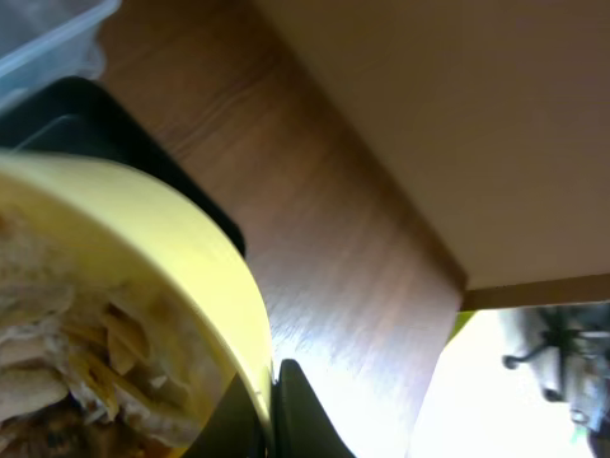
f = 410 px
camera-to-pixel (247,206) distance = 394 millimeters
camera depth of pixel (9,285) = 109 millimeters
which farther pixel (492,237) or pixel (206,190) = pixel (492,237)
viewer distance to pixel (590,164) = 414 millimeters
